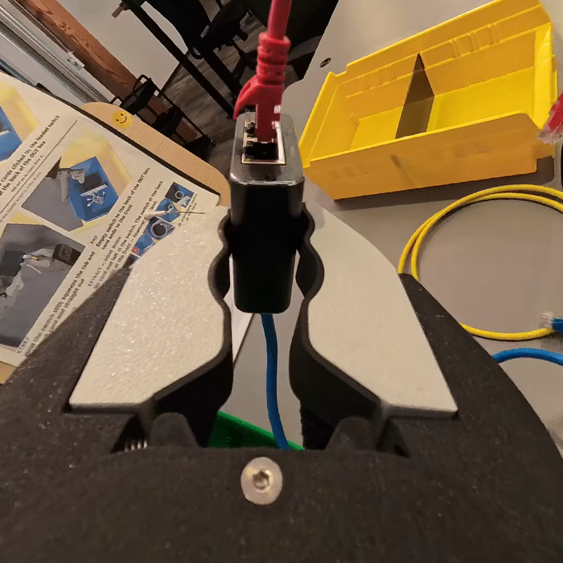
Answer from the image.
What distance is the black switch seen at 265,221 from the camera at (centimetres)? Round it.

11 centimeters

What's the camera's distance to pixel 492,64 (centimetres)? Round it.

47 centimeters

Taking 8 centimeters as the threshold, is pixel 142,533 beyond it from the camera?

No

